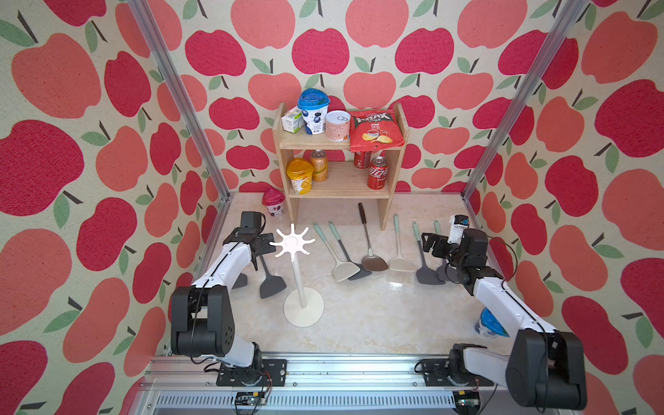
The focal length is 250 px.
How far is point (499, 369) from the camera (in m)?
0.517
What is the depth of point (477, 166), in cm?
112.5
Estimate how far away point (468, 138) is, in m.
1.045
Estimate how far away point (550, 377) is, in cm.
42.1
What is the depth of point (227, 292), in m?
0.467
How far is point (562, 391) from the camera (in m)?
0.408
